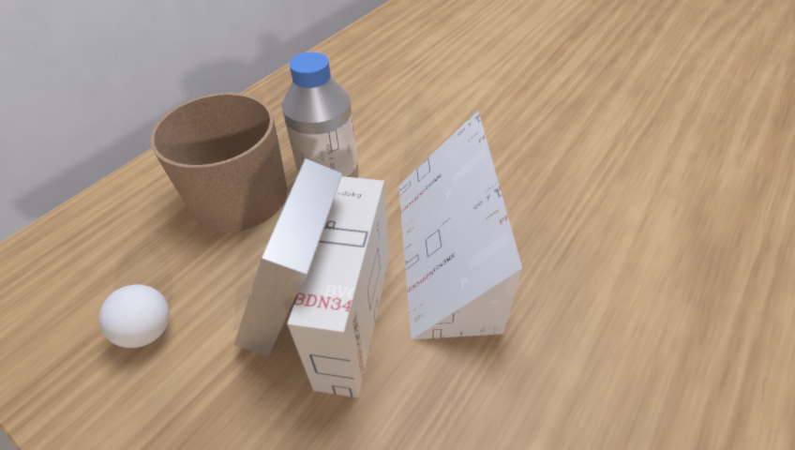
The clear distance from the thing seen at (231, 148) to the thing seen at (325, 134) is 8 mm.
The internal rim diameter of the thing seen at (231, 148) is 89 mm.
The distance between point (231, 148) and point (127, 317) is 189 mm.
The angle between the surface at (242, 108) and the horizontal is 88°.
